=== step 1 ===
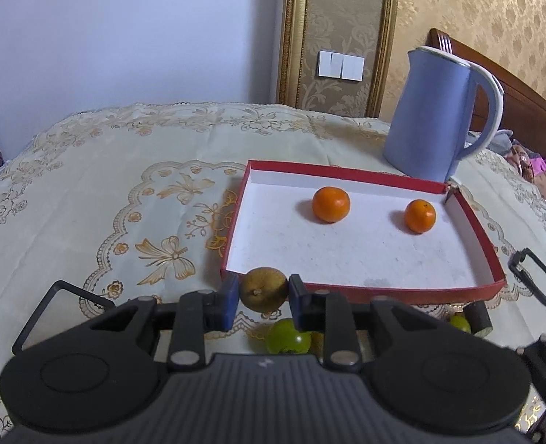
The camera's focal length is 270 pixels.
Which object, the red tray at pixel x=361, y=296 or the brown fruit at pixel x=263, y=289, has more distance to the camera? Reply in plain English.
The red tray.
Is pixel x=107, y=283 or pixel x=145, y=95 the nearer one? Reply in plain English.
That's pixel x=107, y=283.
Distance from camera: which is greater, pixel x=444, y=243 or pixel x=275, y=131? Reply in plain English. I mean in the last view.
Pixel x=275, y=131, it's more distant.
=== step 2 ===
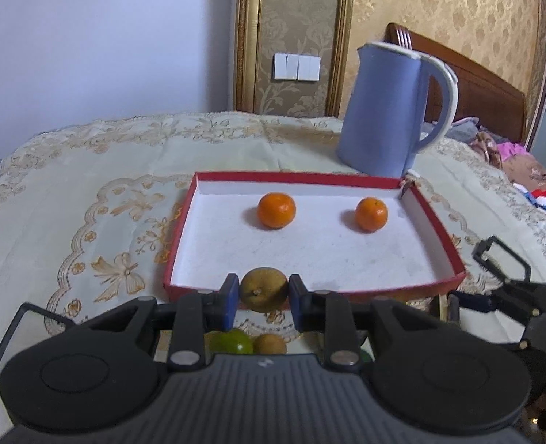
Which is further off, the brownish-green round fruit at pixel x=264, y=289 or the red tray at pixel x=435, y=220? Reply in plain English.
The red tray is the farther one.
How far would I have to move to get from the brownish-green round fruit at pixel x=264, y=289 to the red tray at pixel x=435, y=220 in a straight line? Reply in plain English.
About 11.6 inches.
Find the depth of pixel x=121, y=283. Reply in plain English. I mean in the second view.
Its depth is about 9.6 inches.
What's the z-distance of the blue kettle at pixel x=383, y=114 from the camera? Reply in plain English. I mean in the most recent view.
The blue kettle at pixel x=383, y=114 sits about 15.8 inches away.
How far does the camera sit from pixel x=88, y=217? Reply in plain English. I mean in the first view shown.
It's roughly 11.6 inches from the lens.
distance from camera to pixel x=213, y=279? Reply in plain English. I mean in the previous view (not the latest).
Around 9.9 inches.
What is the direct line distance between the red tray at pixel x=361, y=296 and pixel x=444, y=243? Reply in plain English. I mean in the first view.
About 7.0 inches apart.
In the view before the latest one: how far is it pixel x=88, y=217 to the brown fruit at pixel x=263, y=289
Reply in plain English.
Straight line: 11.1 inches.
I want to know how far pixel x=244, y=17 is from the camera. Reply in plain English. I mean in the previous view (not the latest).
28.4 inches, roughly.
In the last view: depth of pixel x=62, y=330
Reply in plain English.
It's about 7.4 inches away.
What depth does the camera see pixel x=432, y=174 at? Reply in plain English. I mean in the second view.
The camera is 19.9 inches from pixel x=432, y=174.
